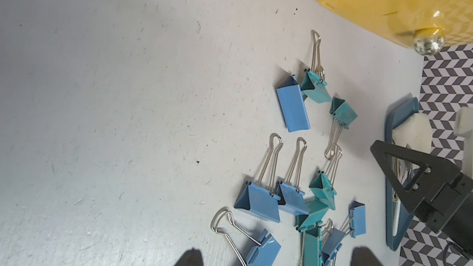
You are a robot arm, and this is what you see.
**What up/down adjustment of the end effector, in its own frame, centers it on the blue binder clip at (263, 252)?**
Down: 164 millimetres.

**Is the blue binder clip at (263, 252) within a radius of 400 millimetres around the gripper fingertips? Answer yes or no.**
Yes.

